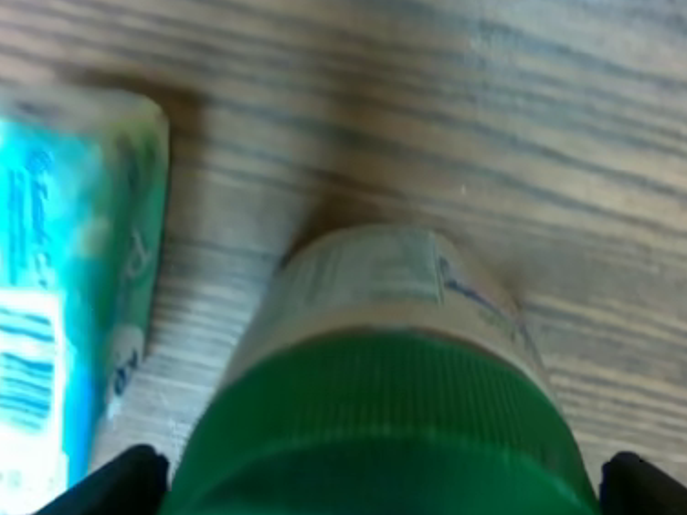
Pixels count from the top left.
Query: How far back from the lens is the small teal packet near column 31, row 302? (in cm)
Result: Somewhere near 10.3 cm.
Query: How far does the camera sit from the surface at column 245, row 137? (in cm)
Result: Maybe 14.2 cm.
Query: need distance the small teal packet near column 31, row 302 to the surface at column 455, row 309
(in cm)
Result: Best guess: 7.1 cm.
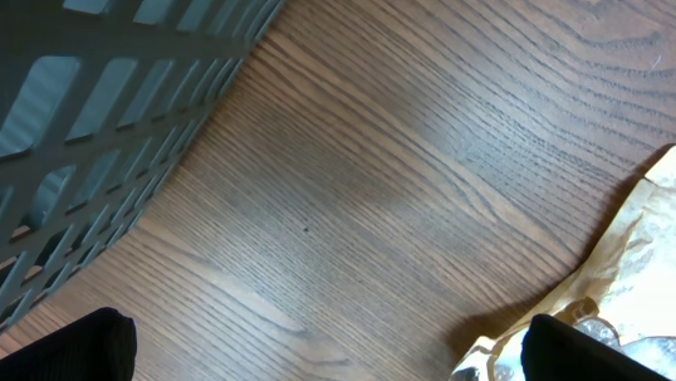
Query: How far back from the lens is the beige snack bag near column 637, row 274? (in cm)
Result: Somewhere near 23.6 cm.
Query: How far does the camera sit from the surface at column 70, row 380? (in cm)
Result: Maybe 7.5 cm.
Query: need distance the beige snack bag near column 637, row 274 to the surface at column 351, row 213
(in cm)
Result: Best guess: 17.1 cm.
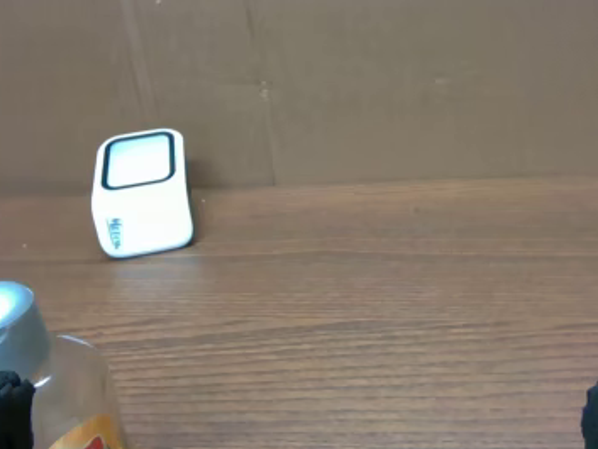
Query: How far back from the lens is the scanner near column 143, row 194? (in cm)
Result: Somewhere near 52.5 cm.
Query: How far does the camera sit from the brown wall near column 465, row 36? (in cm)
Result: Maybe 53.3 cm.
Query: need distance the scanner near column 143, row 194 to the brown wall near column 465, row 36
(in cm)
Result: Best guess: 35.0 cm.
